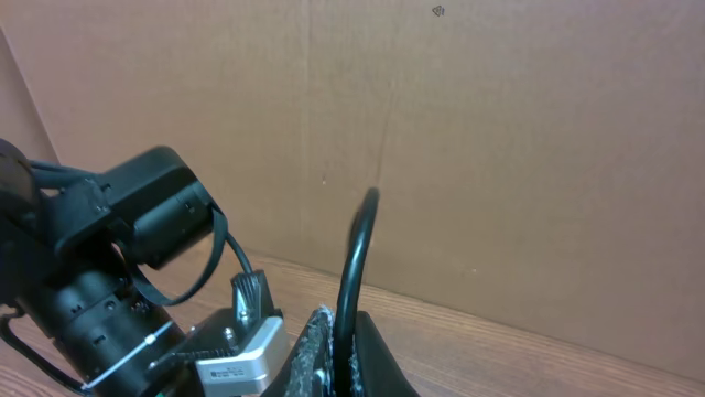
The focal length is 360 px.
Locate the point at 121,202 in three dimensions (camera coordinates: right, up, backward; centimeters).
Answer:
(-13.3, -0.3, -20.7)

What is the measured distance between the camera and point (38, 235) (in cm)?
18.4

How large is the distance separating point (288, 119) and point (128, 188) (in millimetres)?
415

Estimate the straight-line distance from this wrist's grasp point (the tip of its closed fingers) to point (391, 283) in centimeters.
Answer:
64.8

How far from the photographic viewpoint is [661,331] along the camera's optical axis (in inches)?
22.64

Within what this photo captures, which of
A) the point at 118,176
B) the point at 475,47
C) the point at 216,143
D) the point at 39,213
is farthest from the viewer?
the point at 216,143

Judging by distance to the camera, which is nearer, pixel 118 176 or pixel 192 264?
pixel 118 176

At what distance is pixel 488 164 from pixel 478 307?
0.983 ft

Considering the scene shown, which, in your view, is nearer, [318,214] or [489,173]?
[489,173]

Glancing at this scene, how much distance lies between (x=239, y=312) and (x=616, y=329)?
0.664 meters

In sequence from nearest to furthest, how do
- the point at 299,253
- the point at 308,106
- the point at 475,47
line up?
the point at 475,47 → the point at 308,106 → the point at 299,253

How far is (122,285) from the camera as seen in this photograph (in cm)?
22.4

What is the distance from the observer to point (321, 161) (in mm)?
628

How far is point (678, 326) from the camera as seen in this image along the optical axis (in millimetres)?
561

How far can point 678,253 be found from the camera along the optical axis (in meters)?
0.503

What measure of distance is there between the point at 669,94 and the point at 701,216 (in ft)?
0.596

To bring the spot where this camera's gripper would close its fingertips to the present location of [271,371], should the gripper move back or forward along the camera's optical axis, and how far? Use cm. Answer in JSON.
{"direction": "forward", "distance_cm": 10.6}

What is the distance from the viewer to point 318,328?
0.262 ft

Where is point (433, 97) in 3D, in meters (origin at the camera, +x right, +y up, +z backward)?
(0.120, 0.141, -0.507)

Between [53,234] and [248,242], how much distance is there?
0.616 meters

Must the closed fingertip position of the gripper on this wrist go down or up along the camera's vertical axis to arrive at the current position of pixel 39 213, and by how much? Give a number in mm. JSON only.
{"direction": "up", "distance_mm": 26}

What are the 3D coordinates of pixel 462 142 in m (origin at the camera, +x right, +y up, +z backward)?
(0.167, 0.080, -0.527)

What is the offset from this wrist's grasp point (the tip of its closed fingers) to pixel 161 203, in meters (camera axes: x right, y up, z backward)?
(-0.117, 0.031, -0.127)

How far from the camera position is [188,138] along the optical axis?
2.314ft

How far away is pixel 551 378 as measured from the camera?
0.589 m

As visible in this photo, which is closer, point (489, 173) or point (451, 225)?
point (489, 173)

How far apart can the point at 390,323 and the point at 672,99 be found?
52.6 cm
